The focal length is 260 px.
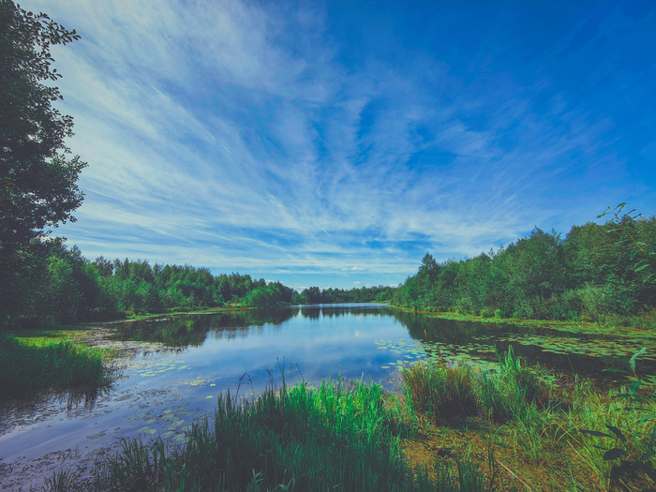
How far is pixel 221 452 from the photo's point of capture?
3.94 meters

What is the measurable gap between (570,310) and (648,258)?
98.8ft

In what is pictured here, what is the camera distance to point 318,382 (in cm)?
1034

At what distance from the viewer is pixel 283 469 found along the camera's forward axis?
11.6ft

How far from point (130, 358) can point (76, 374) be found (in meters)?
4.99

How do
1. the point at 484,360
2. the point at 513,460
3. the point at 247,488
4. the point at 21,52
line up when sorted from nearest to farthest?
1. the point at 247,488
2. the point at 513,460
3. the point at 21,52
4. the point at 484,360

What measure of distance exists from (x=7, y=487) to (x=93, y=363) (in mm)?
6789

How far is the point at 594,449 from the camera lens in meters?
3.78

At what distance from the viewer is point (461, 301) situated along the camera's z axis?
39.5 meters

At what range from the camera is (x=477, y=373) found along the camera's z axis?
8.45 metres

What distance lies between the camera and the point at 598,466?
143 inches

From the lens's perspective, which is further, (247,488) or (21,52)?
(21,52)

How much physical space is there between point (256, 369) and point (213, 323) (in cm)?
2668

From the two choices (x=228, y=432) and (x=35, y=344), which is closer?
(x=228, y=432)

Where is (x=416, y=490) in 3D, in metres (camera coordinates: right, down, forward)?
(1.06, 2.93, 3.09)

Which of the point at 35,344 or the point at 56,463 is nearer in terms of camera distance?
the point at 56,463

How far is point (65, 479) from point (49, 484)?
20 cm

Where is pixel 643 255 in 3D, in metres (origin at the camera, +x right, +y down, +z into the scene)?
(3.42, 0.10, 2.80)

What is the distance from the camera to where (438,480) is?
304 centimetres

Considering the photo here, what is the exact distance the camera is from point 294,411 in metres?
4.86

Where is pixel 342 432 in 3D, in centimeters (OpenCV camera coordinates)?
(25, 324, 449)

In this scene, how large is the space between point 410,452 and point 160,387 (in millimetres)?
9202

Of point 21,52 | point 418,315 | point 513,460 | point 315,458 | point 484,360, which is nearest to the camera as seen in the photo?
point 315,458
